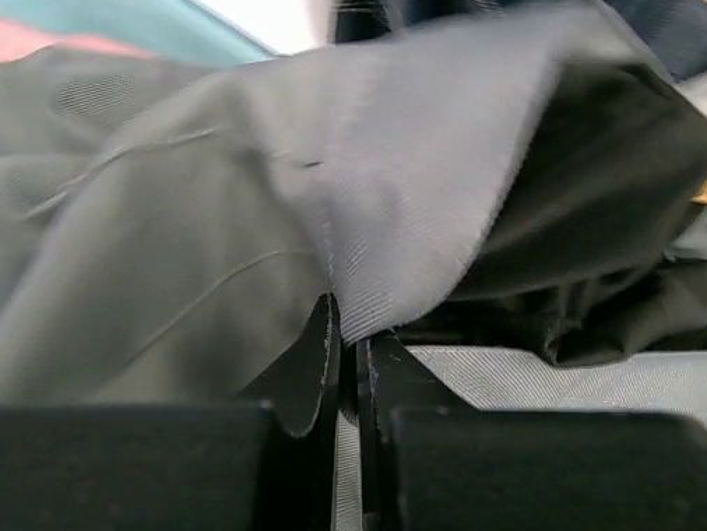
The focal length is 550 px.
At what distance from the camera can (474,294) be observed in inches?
5.84

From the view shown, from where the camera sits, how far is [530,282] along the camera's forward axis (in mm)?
150

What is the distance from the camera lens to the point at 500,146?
116 millimetres

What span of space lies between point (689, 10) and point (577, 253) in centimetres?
6.6

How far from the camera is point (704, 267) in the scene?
24.1 centimetres

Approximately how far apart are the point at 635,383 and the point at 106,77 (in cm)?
23.3

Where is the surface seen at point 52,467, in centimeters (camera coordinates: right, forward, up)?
(-1.8, 3.3, -1.2)

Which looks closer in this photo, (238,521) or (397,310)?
(238,521)

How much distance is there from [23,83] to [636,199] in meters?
0.22

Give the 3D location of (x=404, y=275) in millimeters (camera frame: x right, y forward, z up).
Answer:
(11, 116, -2)

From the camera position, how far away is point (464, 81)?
0.13 metres

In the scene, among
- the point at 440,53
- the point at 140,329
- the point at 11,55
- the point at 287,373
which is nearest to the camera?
the point at 287,373

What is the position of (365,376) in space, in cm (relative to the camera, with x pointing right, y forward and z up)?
(0.2, 9.4, -1.9)

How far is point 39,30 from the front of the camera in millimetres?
300

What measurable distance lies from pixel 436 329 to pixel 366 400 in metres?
0.08

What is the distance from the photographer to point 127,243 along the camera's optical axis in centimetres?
17.7

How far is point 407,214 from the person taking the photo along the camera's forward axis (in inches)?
4.76

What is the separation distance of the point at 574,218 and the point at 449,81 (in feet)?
0.18

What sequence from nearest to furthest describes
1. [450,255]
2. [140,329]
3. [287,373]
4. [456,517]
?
[456,517] → [287,373] → [450,255] → [140,329]

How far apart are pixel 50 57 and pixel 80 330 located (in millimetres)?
120

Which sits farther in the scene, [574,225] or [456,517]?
[574,225]

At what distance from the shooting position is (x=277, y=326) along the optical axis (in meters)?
0.19

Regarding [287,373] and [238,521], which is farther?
[287,373]
